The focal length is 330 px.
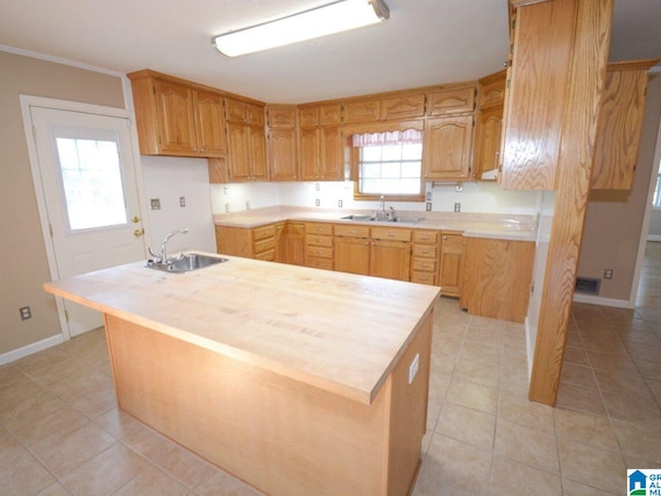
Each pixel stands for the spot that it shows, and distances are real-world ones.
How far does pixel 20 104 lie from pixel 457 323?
14.0 ft

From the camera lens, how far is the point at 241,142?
13.9 feet

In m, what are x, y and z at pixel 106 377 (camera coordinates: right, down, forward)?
(-1.69, 0.98, 2.46)

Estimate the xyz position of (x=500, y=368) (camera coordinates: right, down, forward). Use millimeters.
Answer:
(1313, 929, 2563)

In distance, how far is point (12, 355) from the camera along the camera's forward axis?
8.76 feet

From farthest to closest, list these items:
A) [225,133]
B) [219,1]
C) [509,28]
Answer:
1. [225,133]
2. [509,28]
3. [219,1]

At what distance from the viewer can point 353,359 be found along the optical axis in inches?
41.4

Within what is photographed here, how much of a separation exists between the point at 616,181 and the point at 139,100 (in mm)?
4280

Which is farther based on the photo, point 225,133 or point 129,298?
point 225,133

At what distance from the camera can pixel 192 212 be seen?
4.02 m

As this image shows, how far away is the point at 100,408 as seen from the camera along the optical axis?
84.0 inches

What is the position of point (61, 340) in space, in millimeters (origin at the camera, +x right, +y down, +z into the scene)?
(-2471, 848, 2976)

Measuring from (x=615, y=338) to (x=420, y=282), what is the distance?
1.79 metres

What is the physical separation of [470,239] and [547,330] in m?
1.46

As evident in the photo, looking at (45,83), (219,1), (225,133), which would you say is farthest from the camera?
(225,133)

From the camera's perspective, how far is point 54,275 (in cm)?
287

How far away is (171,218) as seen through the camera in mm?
3774

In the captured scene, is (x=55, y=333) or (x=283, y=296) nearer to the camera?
(x=283, y=296)

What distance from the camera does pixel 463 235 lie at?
3518 mm

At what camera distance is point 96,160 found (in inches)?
121

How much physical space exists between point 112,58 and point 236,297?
8.55 feet

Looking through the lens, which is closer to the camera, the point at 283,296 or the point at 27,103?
the point at 283,296

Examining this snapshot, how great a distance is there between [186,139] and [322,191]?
2.10 meters
